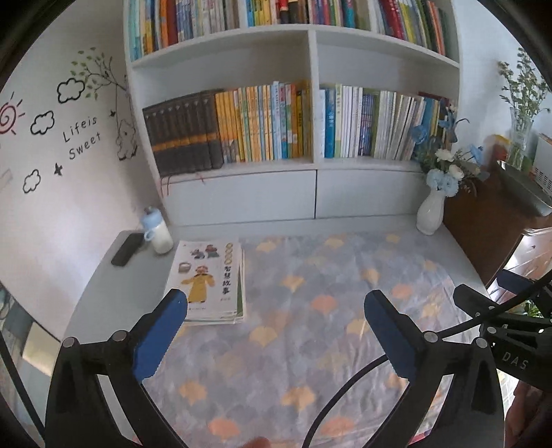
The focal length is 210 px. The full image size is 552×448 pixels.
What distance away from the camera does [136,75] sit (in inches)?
15.44

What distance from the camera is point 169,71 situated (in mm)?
527

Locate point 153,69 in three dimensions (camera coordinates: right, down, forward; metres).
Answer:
(-0.400, -0.532, 0.462)

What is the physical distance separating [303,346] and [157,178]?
0.621 m

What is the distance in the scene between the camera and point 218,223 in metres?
0.698

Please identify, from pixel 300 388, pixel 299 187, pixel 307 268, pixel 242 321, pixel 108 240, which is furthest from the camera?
pixel 108 240

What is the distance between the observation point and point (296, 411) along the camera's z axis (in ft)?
0.843

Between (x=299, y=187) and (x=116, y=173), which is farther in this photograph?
(x=116, y=173)

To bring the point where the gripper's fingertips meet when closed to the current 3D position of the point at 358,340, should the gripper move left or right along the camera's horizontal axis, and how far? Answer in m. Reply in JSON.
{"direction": "right", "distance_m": 0.165}

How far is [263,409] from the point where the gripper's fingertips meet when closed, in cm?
29.9

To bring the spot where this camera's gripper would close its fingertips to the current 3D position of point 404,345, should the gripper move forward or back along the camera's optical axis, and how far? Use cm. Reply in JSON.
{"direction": "back", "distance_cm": 6.7}

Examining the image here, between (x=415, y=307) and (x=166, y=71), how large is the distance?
40.74 inches

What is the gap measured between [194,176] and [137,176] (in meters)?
1.736

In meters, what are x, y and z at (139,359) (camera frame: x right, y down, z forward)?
(-0.051, 0.049, 0.057)

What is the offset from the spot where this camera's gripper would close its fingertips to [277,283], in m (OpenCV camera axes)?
(0.007, 0.090, 0.357)

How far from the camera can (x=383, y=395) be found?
0.840ft

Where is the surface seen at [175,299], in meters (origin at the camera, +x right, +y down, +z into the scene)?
(-0.050, 0.035, 0.094)

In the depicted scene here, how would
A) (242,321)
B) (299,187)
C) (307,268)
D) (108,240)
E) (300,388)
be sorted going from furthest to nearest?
(108,240) → (299,187) → (307,268) → (242,321) → (300,388)

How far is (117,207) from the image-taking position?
152.0cm

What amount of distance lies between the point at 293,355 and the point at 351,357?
0.368 feet

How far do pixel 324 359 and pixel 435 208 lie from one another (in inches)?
21.38

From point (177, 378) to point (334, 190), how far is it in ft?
2.083

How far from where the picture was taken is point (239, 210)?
666 mm

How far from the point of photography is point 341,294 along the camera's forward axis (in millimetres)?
445

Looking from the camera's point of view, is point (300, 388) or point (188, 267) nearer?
point (300, 388)

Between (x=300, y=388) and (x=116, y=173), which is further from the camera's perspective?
(x=116, y=173)

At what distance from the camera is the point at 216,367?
32.9 centimetres
